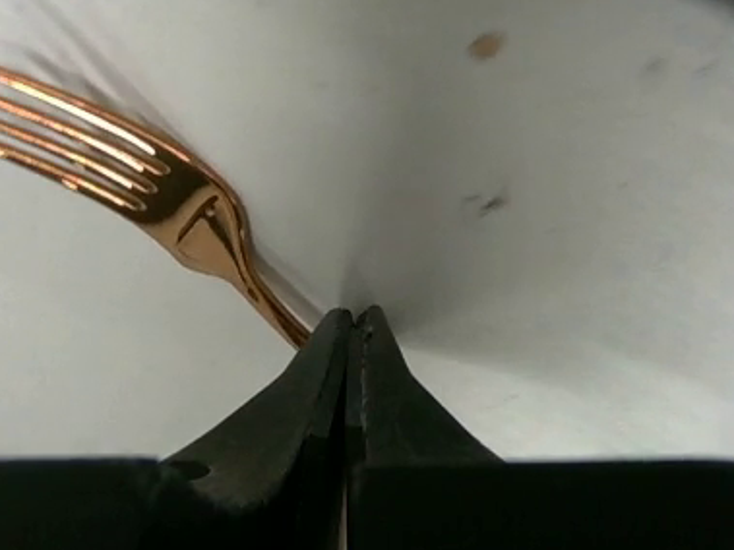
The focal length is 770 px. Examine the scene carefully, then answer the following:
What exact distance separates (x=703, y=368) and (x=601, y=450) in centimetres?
2.8

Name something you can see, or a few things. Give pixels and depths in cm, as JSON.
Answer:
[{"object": "fork", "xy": [128, 161], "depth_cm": 15.1}]

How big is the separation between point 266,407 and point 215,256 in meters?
0.064

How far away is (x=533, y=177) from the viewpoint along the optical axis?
121 millimetres

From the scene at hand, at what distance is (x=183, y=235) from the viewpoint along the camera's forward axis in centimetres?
15.6

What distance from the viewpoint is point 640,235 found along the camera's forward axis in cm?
12.0

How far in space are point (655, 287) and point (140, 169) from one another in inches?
3.86

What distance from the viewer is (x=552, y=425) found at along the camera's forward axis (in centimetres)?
14.8

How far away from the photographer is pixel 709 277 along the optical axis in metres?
0.119

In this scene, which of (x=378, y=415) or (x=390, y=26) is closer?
(x=378, y=415)

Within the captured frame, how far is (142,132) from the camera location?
0.147 metres

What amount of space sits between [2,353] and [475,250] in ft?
0.451

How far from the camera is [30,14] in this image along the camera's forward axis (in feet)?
0.464

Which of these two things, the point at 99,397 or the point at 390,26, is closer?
the point at 390,26

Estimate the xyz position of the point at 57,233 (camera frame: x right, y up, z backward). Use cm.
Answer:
(-6.9, 0.9, -17.1)

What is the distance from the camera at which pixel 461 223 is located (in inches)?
5.15

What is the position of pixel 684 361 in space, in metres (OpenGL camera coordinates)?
(0.054, -0.015, -0.129)

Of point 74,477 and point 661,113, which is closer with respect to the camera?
point 74,477
